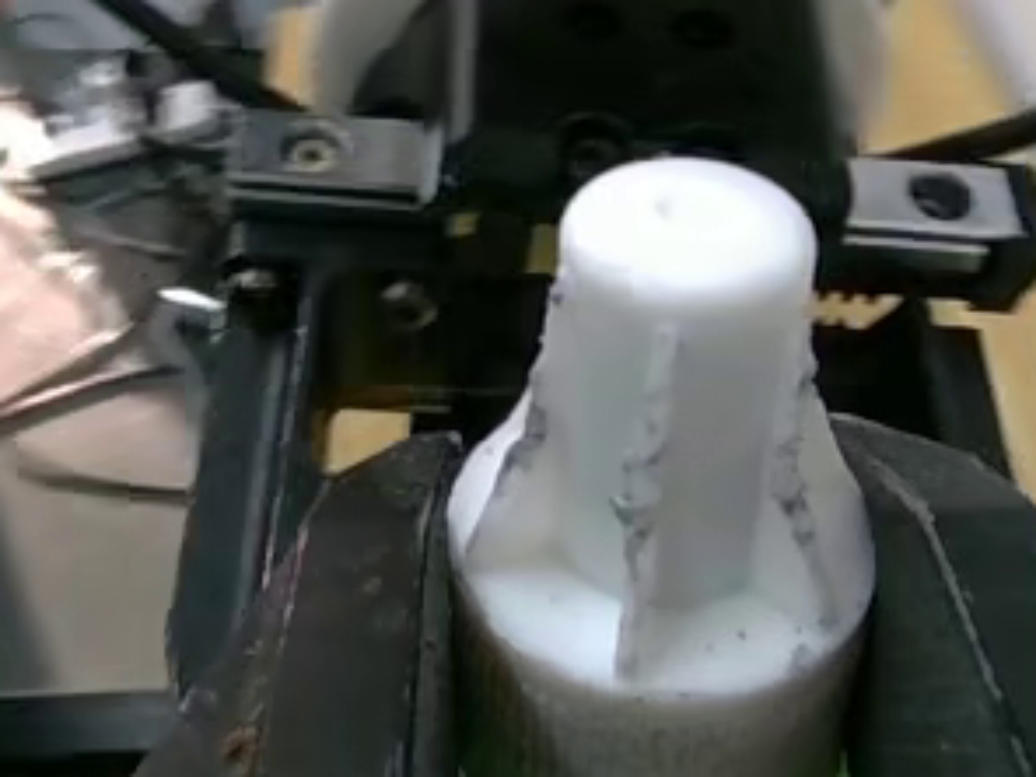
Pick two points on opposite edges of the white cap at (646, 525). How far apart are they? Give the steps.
Real span ≈ 2.3 cm
Edges: (452, 535), (861, 516)
Span in pixels = √((861 - 452)² + (535 - 516)²) = 409 px
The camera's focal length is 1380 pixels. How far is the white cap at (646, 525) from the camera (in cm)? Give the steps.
Distance = focal length · real span / span in pixels = 1380 · 2.3 / 409 = 7.8 cm
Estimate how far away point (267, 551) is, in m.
0.113
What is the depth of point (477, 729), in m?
0.081
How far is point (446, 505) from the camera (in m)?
0.082
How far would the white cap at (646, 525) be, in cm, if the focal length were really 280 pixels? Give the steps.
Distance = focal length · real span / span in pixels = 280 · 2.3 / 409 = 1.6 cm
